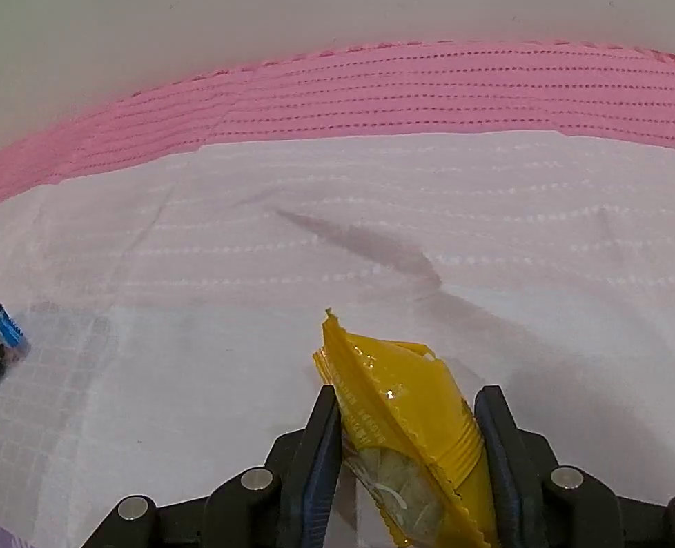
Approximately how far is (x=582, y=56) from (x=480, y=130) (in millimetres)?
160

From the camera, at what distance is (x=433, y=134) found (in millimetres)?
239

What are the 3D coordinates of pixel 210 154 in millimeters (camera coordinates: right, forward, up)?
(-85, 265, 78)

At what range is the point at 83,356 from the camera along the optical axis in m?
0.167

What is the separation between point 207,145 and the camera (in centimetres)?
27.4

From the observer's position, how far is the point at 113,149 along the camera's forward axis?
0.310 meters

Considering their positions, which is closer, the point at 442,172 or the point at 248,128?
the point at 442,172

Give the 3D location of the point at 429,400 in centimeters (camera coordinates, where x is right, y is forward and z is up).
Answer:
(1.9, 8.7, -2.7)

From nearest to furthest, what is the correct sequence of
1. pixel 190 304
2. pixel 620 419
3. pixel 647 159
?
pixel 620 419 → pixel 190 304 → pixel 647 159

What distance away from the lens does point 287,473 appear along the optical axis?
79 mm

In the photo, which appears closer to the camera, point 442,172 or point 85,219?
point 442,172

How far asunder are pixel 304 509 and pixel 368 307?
96mm

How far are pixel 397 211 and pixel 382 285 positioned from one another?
0.147 feet

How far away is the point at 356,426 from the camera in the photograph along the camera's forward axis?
0.093 metres

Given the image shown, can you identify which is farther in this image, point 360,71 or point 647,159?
point 360,71

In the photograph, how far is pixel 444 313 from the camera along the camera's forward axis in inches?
5.96

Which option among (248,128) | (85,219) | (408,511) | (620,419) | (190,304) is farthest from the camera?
(248,128)

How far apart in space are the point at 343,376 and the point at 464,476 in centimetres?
3.6

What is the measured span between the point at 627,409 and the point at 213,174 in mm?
240

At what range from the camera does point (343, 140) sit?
0.249 metres

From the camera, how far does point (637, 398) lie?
112mm

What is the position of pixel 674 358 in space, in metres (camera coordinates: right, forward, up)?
(0.121, 0.117, -0.030)

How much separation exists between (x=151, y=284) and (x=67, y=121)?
1.195 feet
